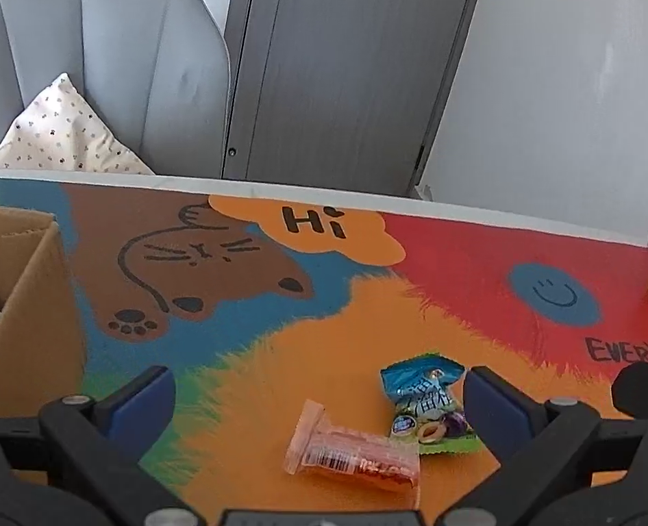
Please report the distance between the lens and pixel (444, 332).

33.5 cm.

Depth of pixel (417, 184) minus depth of the cardboard box located at (39, 286)?

191.2 cm.

Work out how far pixel (548, 146) is from the camera's viewpoint.

124.7 cm.

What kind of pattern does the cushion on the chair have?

It is a pale cushion scattered with small dark spots.

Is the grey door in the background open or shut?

It looks shut.

Depth estimate for pixel (475, 92), please.

163.9 cm.

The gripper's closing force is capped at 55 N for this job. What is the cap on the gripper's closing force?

55 N

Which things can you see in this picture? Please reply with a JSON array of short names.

["cardboard box", "blue and green snack packet", "clear pink-red wrapped packet", "colourful table mat", "grey chair", "cushion", "grey door", "gripper fingers"]

